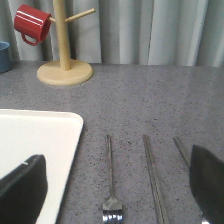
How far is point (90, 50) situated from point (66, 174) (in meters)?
0.436

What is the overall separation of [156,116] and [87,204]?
0.763 feet

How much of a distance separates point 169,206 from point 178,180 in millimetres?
47

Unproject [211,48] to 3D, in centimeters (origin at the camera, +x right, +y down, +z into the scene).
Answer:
(29.5, -18.8, 67.5)

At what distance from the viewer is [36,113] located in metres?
0.457

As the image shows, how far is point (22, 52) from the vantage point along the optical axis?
686mm

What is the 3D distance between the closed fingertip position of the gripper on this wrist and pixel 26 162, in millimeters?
45

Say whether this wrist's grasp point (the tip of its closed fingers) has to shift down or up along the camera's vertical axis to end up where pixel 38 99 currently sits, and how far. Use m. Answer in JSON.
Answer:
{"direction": "up", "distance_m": 0.058}

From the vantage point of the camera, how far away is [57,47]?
682mm

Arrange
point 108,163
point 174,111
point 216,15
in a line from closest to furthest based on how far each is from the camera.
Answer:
point 108,163 → point 174,111 → point 216,15

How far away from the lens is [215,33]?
25.64 inches

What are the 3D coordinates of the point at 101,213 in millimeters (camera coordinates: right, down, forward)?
(-14, 129, 298)

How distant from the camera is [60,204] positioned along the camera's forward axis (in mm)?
292

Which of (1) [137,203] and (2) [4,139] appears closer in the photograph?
(1) [137,203]

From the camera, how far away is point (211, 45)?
2.202 feet

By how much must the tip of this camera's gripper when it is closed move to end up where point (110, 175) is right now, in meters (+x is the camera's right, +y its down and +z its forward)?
(-0.007, 0.064, 0.227)

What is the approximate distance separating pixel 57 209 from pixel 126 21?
0.515 metres

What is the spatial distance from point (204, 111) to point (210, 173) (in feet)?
1.400

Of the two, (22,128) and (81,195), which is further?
(22,128)

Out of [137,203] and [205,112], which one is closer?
[137,203]

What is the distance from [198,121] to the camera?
461 mm

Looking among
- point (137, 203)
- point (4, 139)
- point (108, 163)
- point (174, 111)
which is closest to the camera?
point (137, 203)

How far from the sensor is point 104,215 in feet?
0.950

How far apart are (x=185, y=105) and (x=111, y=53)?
0.986ft

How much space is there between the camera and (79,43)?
66.8 centimetres

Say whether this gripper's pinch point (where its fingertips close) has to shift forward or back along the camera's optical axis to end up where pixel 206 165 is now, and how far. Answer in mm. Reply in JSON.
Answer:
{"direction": "back", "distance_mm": 19}

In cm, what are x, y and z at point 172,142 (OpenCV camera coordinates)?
(10.8, 5.4, 40.8)
